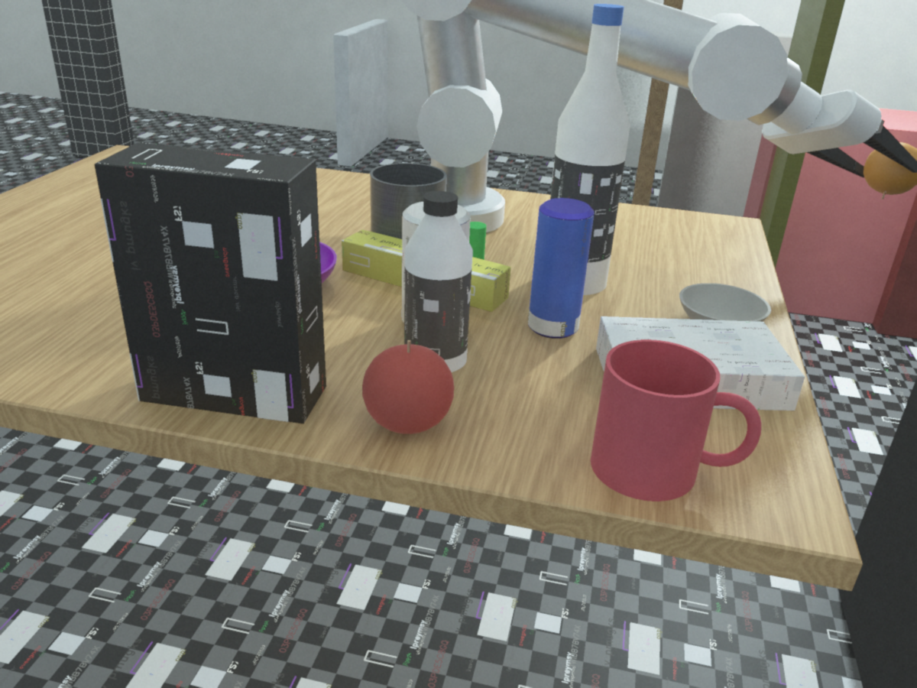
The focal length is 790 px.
Relative to the camera, the bottle at column 439, row 281 sits at a depth of 686 millimeters.
Along the camera's viewing axis, the can at column 559, row 267 is 760 millimeters out.
Measured point to point, the can at column 559, row 267 and the bottle at column 439, row 281 are 138 millimeters apart.
Measured from the camera, the bowl at column 723, row 303 is 869 millimeters away.
From the lens, the box at column 218, row 277 is about 600 millimeters away.
The distance of the spot at pixel column 468, row 357 from the bowl at column 723, row 303 is about 308 millimeters.
Along the depth axis, the spot at pixel column 327, row 222 lies beyond the spot at pixel column 493, row 381 by 336 millimeters.
The spot at pixel column 277, row 309 appears at a camera distance of 604 millimeters.
